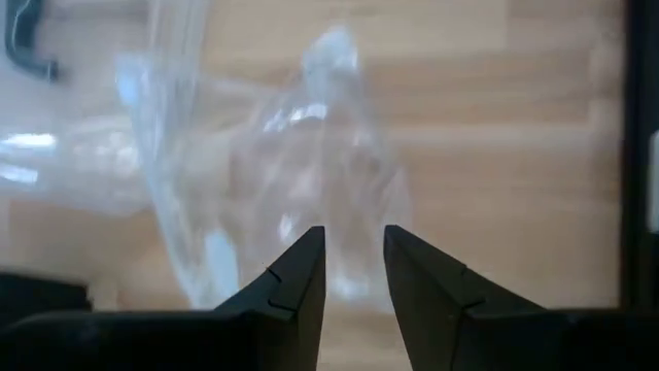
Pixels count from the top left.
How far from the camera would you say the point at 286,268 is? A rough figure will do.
Depth: 0.07 metres.
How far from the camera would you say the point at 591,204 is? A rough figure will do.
Depth: 0.18 metres.
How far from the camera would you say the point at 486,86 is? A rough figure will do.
Depth: 0.19 metres.
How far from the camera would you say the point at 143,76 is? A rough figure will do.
Depth: 0.22 metres.
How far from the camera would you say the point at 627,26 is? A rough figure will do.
Depth: 0.18 metres.
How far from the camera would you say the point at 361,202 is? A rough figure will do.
Depth: 0.20 metres.
